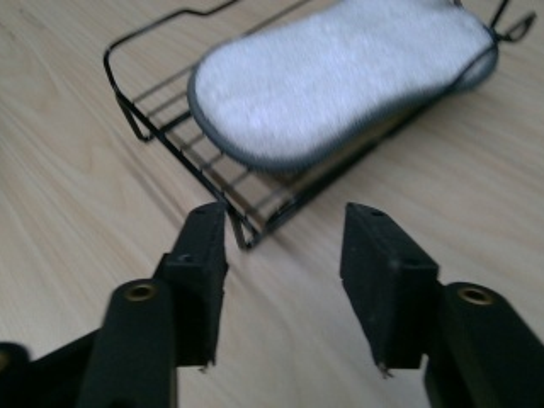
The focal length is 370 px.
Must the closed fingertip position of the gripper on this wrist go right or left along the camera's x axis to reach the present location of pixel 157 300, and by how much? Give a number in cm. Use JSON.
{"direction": "left", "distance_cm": 2.2}

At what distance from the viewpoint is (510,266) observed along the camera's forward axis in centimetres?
18.4

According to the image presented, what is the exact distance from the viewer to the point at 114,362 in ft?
0.166

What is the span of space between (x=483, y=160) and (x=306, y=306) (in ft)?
0.438

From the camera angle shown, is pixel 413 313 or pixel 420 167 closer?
pixel 413 313

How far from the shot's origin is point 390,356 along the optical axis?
7.5 centimetres

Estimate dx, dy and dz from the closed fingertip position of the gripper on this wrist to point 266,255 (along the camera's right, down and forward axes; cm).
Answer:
(-0.5, 2.0, 7.9)

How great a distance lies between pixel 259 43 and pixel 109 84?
13.5 cm

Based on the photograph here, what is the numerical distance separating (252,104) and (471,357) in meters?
0.146

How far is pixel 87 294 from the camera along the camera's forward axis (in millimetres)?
185

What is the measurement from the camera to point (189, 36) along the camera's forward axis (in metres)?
0.296

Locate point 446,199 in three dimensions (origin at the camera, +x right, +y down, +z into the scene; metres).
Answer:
(0.094, -0.002, 0.205)

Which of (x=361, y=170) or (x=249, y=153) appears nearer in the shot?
(x=249, y=153)

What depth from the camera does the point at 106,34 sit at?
303 mm

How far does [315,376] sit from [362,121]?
0.117m

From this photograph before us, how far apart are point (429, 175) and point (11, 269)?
239mm

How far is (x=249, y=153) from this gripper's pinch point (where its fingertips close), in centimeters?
6.5

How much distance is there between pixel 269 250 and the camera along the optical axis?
0.194 m

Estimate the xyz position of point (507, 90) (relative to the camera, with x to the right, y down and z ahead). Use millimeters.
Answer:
(150, -73, 245)

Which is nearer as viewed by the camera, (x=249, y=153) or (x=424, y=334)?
(x=424, y=334)

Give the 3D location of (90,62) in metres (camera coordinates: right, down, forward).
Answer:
(-0.145, -0.114, 0.286)

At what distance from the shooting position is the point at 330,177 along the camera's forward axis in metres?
0.215

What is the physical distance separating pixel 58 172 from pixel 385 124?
20.9 centimetres

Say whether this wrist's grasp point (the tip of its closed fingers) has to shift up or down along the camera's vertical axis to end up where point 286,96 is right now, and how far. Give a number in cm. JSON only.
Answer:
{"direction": "up", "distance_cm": 5.9}

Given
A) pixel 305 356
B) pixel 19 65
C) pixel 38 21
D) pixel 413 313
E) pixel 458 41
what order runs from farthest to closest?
pixel 38 21 > pixel 19 65 > pixel 458 41 > pixel 305 356 > pixel 413 313

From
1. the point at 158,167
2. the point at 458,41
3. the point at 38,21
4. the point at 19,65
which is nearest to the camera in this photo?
the point at 458,41

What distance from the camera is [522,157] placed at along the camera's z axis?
0.218 m
